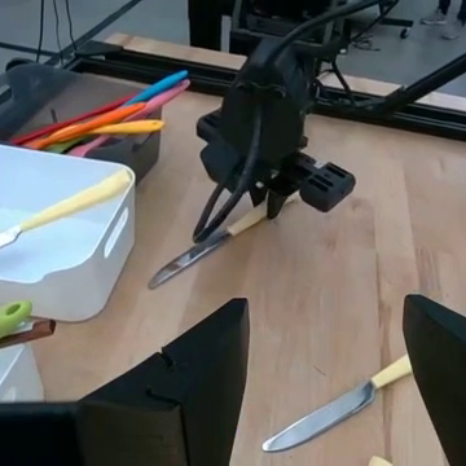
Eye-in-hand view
If the robot clears objects from left to right in the image, which does it pick first, the yellow-handled utensil at pixel (92,196) or the serrated blade at pixel (356,399)?
The yellow-handled utensil.

With x increasing toward the image's left edge, which of the yellow-handled utensil at pixel (92,196) or the serrated blade at pixel (356,399) has the larger x?
The yellow-handled utensil.

If you crop this photo from the top edge downward, is the yellow-handled utensil at pixel (92,196) the last of the two to be cut away, compared with the serrated blade at pixel (356,399)?
No.

